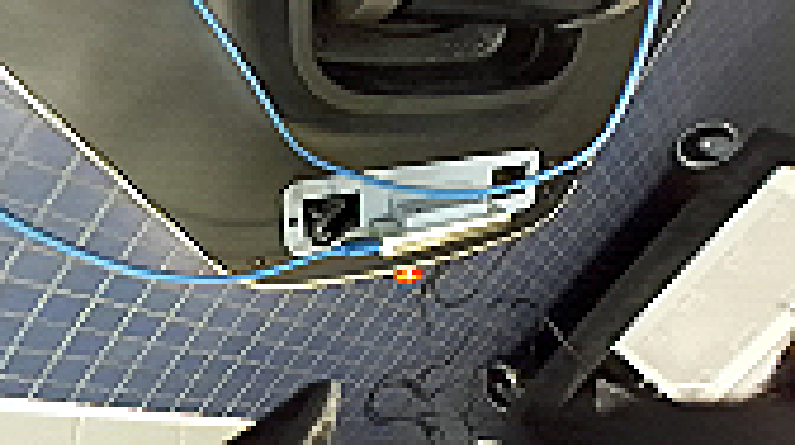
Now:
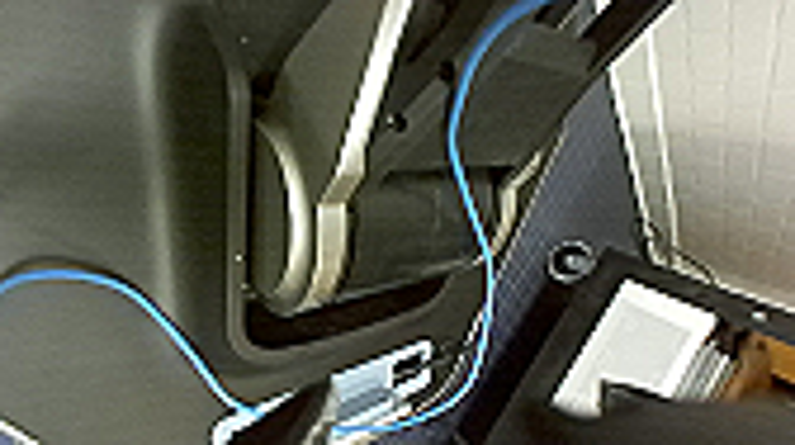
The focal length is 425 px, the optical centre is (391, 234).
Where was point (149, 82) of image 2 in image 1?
out of view
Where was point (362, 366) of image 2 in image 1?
[456, 162]
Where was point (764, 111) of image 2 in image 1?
out of view
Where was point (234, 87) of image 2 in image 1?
out of view
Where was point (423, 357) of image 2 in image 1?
[529, 170]
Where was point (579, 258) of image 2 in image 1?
[719, 141]
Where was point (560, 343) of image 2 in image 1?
[678, 237]
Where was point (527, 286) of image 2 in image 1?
[646, 172]
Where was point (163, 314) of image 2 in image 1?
[218, 21]
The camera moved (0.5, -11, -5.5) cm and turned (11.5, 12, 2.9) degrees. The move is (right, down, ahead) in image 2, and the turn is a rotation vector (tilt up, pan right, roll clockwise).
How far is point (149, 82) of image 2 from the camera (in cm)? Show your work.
Same point in image 1: out of view, so can't triangulate
Depth ≈ 23.4 cm
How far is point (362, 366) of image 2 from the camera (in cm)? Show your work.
Same point in image 1: (456, 162)
Lens distortion: small
With the camera's turn undone = (456, 162) rotated by (-11.5, -12, -2.9) degrees = (364, 248)
Parallax in y = 248 − 366 = -118 px
Pixels from centre = 248 − 234 = 14 px
Depth = (focal length × move down − pixels from centre × move ahead) / parallax = (425 × (-11) − 14 × (-5.5)) / (-118) = (-4675 − (-77)) / (-118) = -4598 / (-118) = 39.0 cm
